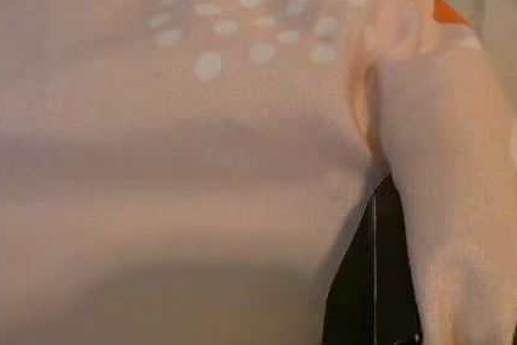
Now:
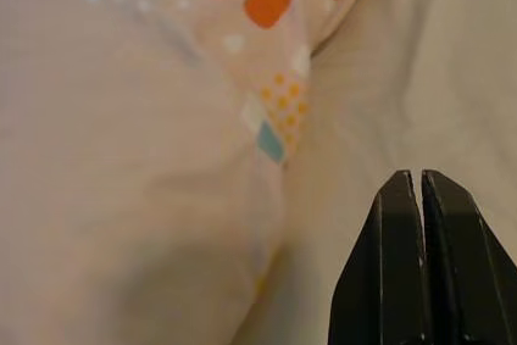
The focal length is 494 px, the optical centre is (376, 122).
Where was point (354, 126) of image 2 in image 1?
hidden
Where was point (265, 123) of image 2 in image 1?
hidden
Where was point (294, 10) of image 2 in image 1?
hidden
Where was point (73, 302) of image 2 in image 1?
out of view
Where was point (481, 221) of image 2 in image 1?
on the gripper
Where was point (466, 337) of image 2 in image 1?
on the gripper
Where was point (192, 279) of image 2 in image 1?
out of view
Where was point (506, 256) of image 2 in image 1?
on the gripper
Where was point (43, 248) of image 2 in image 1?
out of view
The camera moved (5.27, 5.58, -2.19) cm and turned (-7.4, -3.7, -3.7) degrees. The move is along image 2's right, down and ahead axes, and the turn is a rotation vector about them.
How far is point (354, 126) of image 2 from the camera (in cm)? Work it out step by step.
Same point in image 1: hidden, so can't triangulate
Depth by eye ≈ 33.6 cm
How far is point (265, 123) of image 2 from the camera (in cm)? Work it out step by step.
Same point in image 1: hidden, so can't triangulate
Depth by eye ≈ 26.2 cm
